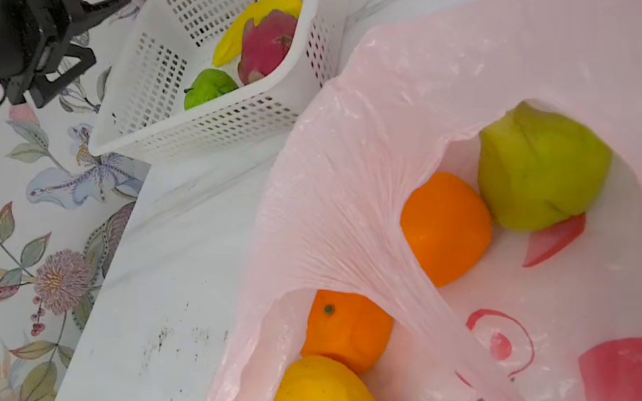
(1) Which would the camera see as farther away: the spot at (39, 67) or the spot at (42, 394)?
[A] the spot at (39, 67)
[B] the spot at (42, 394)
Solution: B
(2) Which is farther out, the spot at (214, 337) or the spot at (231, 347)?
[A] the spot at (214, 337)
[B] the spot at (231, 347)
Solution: A
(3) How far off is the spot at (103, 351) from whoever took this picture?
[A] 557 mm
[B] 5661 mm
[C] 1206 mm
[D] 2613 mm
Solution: A
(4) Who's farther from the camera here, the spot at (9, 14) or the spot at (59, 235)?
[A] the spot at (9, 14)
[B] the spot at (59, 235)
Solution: B
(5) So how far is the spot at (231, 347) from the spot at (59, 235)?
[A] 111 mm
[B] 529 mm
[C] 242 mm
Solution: B
